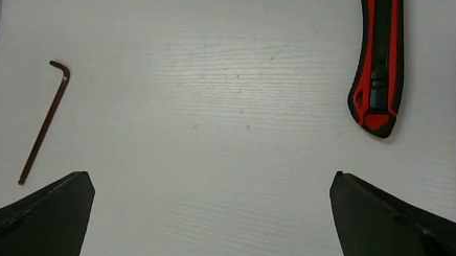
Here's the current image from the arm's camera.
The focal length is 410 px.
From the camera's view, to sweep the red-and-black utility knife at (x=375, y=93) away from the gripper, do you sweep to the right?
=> Yes.
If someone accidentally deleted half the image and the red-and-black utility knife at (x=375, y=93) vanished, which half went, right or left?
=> Right.
